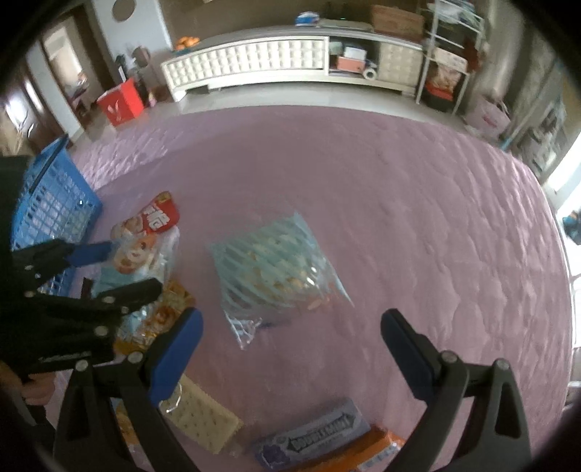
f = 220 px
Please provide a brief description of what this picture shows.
A gripper with black and blue jaws is positioned above a table covered with a mauve cloth, on which several packaged items lie, while a blue basket stands at the left and a white cabinet is visible in the background.
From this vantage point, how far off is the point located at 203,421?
109 mm
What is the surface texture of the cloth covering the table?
The cloth has a wrinkled, crinkled texture.
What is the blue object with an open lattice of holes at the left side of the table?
A plastic basket.
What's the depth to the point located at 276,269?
141 mm
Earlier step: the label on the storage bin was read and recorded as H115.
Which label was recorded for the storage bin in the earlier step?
The label recorded for the storage bin was H115.
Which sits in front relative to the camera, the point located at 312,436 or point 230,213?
the point located at 312,436
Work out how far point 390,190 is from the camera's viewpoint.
203 mm
